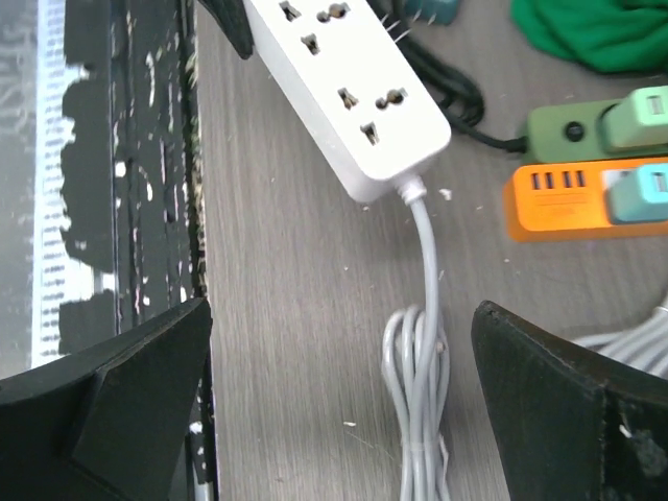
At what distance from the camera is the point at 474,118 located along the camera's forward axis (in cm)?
34.5

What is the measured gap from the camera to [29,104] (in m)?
0.393

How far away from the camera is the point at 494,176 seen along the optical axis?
0.347 meters

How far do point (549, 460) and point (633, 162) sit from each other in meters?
0.292

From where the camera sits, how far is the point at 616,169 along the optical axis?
309 millimetres

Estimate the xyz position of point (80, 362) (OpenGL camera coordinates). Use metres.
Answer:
(-0.052, -0.023, -0.093)

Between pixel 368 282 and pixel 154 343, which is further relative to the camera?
pixel 368 282

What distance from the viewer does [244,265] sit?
0.348m

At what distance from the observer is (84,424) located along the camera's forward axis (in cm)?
8.1

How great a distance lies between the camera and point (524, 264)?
0.330 metres

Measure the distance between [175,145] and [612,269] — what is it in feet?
1.158

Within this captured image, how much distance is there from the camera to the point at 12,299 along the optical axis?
1.157ft

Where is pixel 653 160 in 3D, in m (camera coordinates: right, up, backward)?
(0.223, 0.063, -0.307)

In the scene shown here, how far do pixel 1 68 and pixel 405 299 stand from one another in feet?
1.327

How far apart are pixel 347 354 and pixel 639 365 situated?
0.621 ft

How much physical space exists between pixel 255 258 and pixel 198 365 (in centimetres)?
21.2

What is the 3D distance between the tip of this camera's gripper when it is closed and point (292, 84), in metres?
0.118

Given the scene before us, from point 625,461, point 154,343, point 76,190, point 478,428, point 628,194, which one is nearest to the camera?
point 625,461

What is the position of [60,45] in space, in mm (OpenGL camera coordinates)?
(-243, 182, -405)

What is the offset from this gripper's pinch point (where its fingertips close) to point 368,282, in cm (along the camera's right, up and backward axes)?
(2.5, -0.4, -18.7)

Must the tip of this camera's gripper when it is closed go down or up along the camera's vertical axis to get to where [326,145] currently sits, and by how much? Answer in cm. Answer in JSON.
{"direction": "up", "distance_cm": 6.9}

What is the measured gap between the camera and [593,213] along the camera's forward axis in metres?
0.303

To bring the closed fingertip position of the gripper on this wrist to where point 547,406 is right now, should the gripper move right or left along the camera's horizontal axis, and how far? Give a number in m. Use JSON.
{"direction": "right", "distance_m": 0.044}

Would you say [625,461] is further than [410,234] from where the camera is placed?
No

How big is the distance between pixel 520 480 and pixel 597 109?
0.304 m

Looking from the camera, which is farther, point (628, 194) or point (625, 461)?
point (628, 194)

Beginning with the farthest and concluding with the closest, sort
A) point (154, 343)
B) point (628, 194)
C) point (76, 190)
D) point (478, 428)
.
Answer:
point (76, 190) > point (478, 428) > point (628, 194) > point (154, 343)
